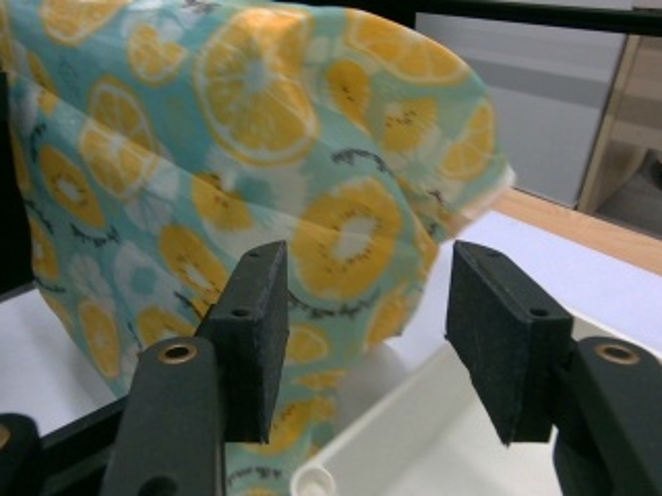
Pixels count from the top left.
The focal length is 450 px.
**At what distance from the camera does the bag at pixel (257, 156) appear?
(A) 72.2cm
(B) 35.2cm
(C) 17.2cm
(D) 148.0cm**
C

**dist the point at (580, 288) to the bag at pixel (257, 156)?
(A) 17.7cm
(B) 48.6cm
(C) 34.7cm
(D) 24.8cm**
C

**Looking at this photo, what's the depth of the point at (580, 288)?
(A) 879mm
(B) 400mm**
B

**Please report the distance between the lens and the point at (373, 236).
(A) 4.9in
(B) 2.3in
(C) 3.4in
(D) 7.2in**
D

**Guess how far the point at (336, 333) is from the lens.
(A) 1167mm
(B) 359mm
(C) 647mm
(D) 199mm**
D

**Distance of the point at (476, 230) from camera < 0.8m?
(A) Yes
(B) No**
A

